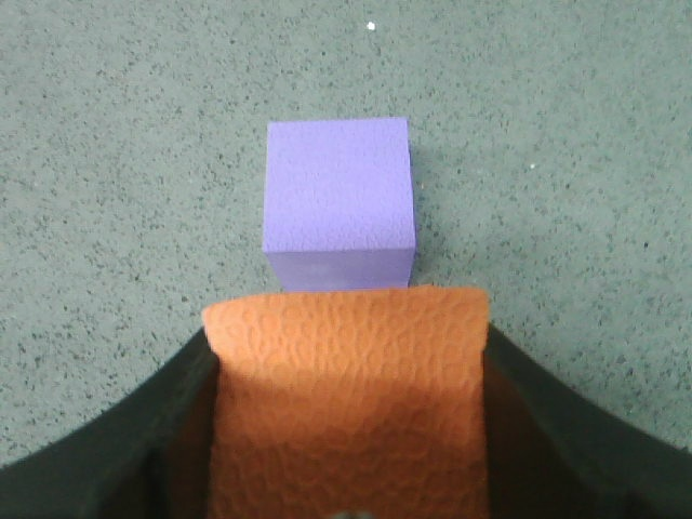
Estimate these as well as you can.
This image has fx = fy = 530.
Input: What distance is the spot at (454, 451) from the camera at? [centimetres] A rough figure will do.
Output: 10
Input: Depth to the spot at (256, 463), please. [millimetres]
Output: 95
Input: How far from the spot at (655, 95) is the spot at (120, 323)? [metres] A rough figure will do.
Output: 0.31
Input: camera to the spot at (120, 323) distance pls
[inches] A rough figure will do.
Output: 10
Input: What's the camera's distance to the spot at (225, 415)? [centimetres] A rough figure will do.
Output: 10
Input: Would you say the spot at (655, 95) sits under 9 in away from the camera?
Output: No
